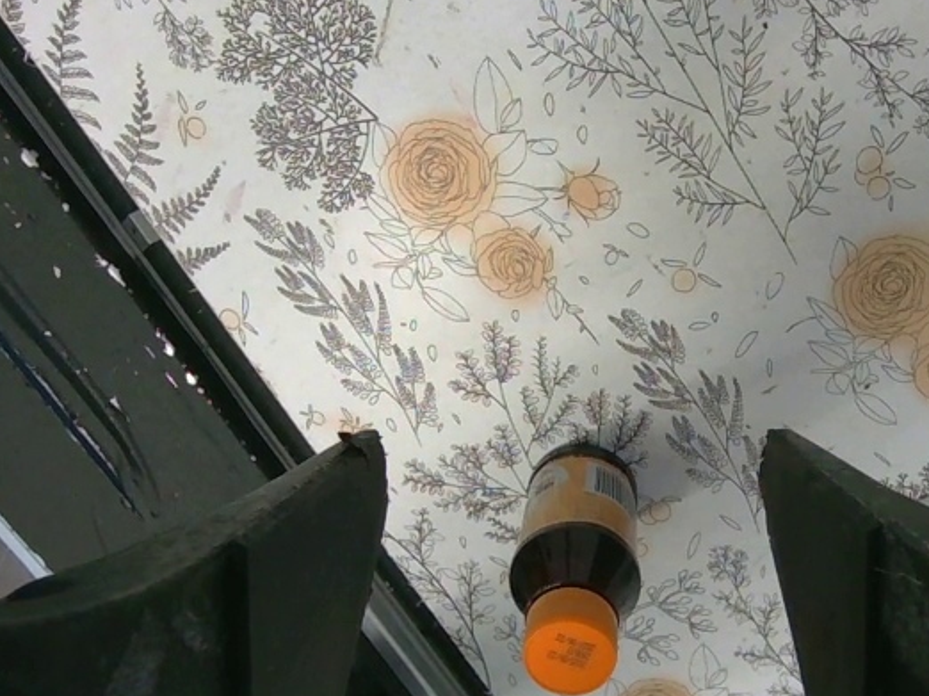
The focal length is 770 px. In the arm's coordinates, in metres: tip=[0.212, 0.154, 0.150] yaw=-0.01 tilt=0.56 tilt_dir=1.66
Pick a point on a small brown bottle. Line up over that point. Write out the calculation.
Small brown bottle: pixel (575, 538)
Where the gripper would land: (601, 274)
Offset right in the picture ~ -0.006 m
Offset up in the picture ~ -0.074 m
Picture right, in the arm's axes = (cos(yaw), sin(yaw)) = (cos(-0.01), sin(-0.01)) = (1.000, -0.010)
Picture up, in the arm's axes = (-sin(yaw), cos(yaw)) = (0.010, 1.000)
Move = offset right * picture right + offset up * picture up = -0.006 * (1.000, -0.010) + (-0.074) * (0.010, 1.000) = (-0.007, -0.074) m
Target = tip + move = (0.212, 0.154) + (-0.007, -0.074) = (0.205, 0.080) m
Length of the move = sqrt((-0.007)**2 + (-0.074)**2) = 0.074 m
Lined up to begin with (within 0.02 m)? 0.074 >= 0.02, so no
